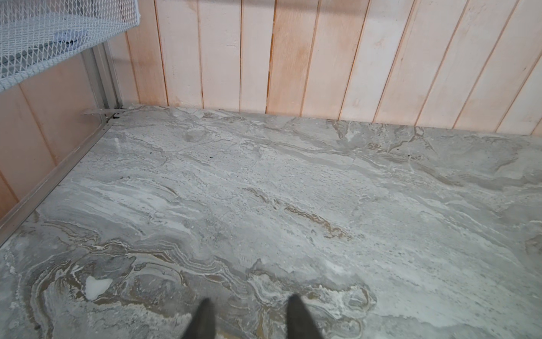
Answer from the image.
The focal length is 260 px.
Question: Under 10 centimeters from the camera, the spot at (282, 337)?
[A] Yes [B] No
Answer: [B]

